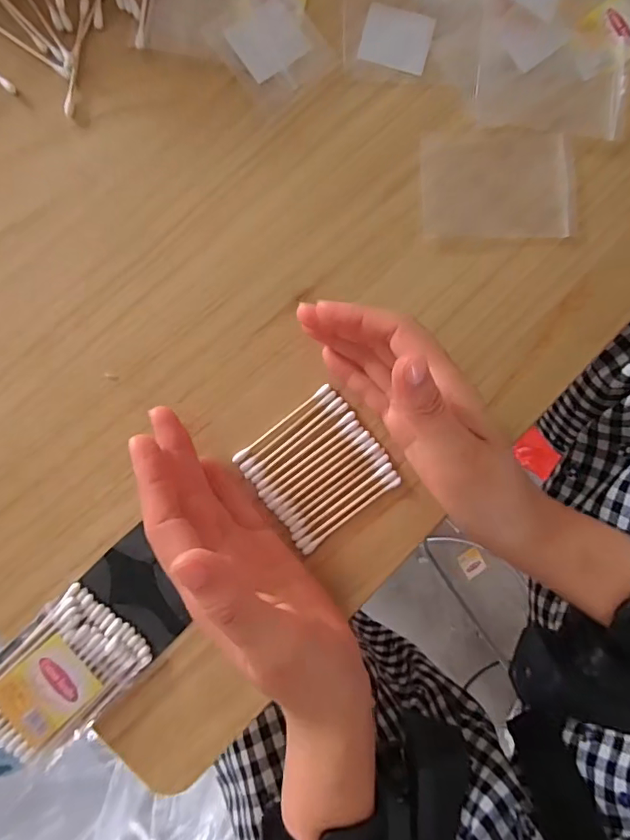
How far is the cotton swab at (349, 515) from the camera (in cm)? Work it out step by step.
Edges: (302, 551), (399, 476)
Real span ≈ 7.0 cm
Span in pixels = sqrt((399 - 302)^2 + (551 - 476)^2) = 123 px
Focal length ≈ 480 px
Depth = focal length * real span / span in pixels = 480 * 7.0 / 123 = 27.3 cm
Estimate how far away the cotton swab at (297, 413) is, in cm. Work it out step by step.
Edges: (235, 463), (330, 388)
Real span ≈ 6.9 cm
Span in pixels = sqrt((330 - 235)^2 + (463 - 388)^2) = 121 px
Depth = focal length * real span / span in pixels = 480 * 6.9 / 121 = 27.4 cm
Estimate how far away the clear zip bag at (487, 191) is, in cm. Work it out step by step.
Edges: (420, 185), (573, 185)
Real span ≈ 9.5 cm
Span in pixels = 573 - 420 = 153 px
Depth = focal length * real span / span in pixels = 480 * 9.5 / 153 = 29.8 cm
